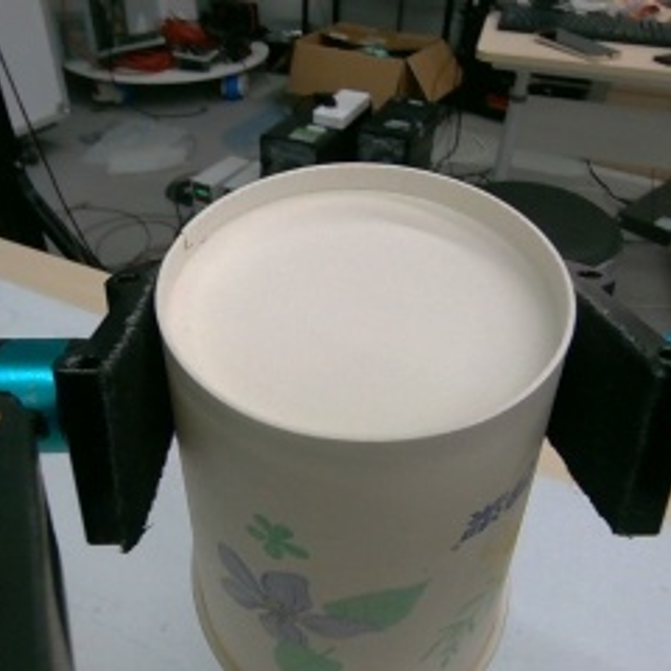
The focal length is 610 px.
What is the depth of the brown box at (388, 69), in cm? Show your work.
Actual size: about 71.4 cm
Edges: (295, 55), (458, 80)
Apparent size = sqrt((458 - 295)^2 + (80 - 55)^2) = 165 px
Depth = focal length * actual size / apparent size = 610 * 71.4 / 165 = 264.0 cm
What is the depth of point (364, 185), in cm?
11.7
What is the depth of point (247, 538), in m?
0.090
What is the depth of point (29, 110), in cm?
218.4
